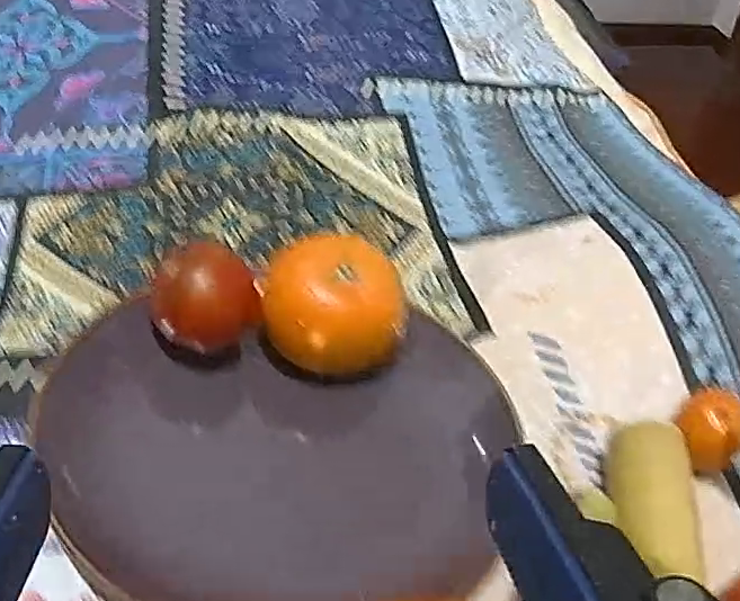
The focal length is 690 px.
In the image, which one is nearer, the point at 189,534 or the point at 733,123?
the point at 189,534

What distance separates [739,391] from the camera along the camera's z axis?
0.311 m

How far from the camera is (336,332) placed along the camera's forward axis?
11.09 inches

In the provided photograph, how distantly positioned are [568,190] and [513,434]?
0.651ft

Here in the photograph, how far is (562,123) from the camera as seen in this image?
0.476m

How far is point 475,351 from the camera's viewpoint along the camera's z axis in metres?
0.324

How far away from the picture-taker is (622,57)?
1509mm

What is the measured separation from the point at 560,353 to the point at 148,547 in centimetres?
20.8

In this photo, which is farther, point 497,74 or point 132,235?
point 497,74

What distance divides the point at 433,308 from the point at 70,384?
18.0cm

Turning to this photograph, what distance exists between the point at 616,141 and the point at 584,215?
4.05 inches

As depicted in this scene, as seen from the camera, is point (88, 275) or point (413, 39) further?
point (413, 39)

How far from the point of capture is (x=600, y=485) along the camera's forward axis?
27.9 centimetres

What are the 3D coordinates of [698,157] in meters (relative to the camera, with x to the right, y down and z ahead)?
(0.921, -0.381, 1.739)

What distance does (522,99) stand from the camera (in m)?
0.483

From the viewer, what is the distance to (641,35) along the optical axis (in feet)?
6.405

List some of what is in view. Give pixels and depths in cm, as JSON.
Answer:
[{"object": "orange", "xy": [336, 304], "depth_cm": 28.4}, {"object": "brown round plate", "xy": [269, 504], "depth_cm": 25.0}, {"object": "bedspread", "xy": [68, 87], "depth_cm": 40.5}, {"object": "red tomato", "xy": [202, 294], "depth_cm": 27.7}]

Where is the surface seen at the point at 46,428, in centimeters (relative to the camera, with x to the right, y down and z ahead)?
(-12.0, 4.9, 23.6)
